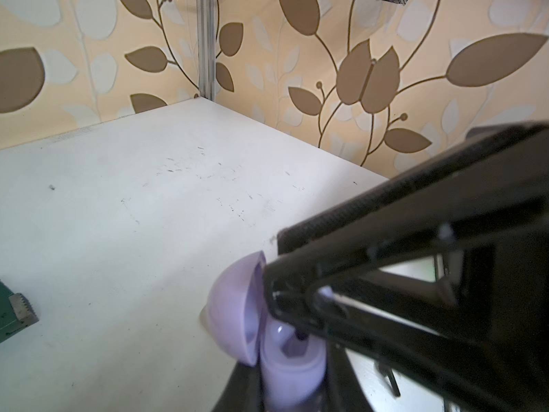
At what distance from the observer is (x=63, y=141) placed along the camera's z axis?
44.4cm

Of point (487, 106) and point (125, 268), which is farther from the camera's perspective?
point (487, 106)

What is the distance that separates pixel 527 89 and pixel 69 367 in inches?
30.39

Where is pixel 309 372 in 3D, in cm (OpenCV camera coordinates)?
(1.0, 4.3, 6.3)

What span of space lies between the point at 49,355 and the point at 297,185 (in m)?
0.381

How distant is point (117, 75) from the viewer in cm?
52.7

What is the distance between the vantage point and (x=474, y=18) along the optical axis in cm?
40.1

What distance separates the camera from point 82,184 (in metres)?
0.373

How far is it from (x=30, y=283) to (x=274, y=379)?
318 mm

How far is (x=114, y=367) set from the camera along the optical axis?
0.217 m

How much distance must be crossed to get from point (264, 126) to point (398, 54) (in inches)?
13.95

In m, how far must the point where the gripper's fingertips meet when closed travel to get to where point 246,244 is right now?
0.247

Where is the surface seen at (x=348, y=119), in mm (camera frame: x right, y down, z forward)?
(199, -217, 600)

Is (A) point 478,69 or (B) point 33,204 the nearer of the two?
(B) point 33,204

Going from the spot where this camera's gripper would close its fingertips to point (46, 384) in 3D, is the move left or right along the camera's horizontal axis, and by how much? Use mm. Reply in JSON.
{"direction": "left", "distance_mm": 192}

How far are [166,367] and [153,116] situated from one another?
20.52 inches

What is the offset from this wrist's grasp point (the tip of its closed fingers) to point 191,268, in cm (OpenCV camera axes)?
(-11.0, 2.3, 20.3)

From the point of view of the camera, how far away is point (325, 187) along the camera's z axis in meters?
0.475

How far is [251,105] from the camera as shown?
28.58 inches

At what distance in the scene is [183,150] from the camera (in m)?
0.485

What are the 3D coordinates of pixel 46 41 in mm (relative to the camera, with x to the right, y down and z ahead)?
(-377, -257, 417)

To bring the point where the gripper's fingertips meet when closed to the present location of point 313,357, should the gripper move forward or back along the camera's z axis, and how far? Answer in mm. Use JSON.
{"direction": "back", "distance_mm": 29}

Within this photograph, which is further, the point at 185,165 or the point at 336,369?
the point at 185,165

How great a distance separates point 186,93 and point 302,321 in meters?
0.768

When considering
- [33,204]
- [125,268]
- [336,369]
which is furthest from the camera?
[33,204]

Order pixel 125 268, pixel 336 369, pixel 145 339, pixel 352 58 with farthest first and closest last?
pixel 352 58, pixel 125 268, pixel 145 339, pixel 336 369

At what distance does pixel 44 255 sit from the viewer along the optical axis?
0.283 meters
